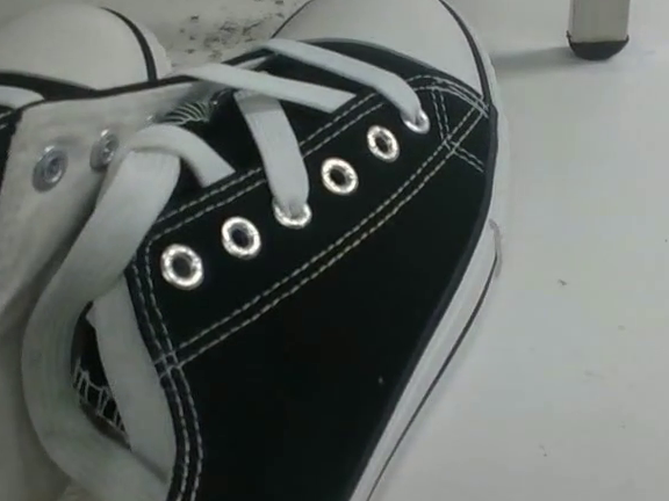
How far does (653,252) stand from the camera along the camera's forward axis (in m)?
0.307

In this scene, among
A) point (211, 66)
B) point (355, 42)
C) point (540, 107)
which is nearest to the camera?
point (211, 66)

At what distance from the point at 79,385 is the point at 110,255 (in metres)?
0.031

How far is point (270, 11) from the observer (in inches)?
16.80

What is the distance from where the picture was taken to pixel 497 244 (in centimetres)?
30.6

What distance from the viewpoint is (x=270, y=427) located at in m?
0.217

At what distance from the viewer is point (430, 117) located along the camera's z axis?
28.6cm

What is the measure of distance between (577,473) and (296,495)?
0.256ft

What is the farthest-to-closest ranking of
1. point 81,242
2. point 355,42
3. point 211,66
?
point 355,42 → point 211,66 → point 81,242

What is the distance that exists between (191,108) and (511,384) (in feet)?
0.360

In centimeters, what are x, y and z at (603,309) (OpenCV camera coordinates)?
(7.6, 1.7, 29.3)

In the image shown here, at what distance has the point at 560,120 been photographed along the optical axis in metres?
0.356

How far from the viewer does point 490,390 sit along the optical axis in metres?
0.276

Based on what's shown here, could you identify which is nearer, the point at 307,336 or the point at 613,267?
the point at 307,336

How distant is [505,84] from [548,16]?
0.048 metres

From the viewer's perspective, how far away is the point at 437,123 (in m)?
0.287

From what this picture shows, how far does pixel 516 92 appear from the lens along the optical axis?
1.214 ft

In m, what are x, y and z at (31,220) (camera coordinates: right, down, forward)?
(-0.059, -0.006, 0.212)

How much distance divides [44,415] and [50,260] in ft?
0.109

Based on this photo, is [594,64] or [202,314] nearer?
[202,314]

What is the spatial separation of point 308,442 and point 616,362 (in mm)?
99

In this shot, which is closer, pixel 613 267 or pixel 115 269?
pixel 115 269

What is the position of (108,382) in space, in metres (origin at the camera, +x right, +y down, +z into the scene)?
(-0.046, 0.027, 0.218)
